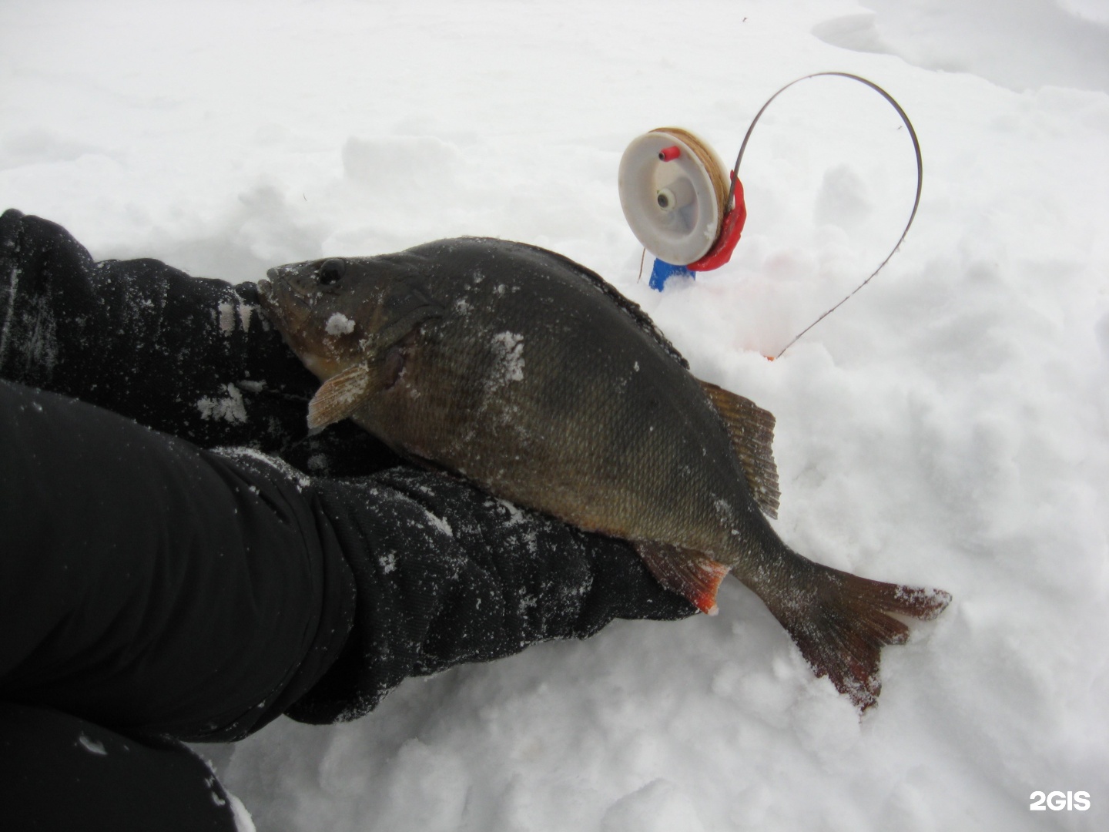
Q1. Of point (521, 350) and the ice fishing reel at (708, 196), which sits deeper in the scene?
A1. ice fishing reel at (708, 196)

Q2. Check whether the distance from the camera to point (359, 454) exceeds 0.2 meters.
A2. yes

